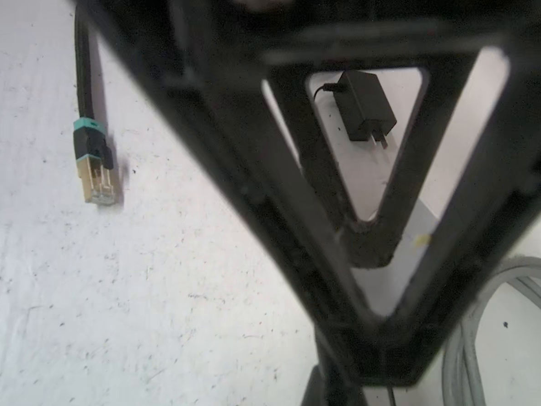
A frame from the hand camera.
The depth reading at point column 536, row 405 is 179 mm.
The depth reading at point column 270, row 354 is 162 mm.
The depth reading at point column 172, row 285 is 168 mm.
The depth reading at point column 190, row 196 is 192 mm.
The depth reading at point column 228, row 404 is 149 mm.
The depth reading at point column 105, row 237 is 172 mm.
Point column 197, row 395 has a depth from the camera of 149 mm.
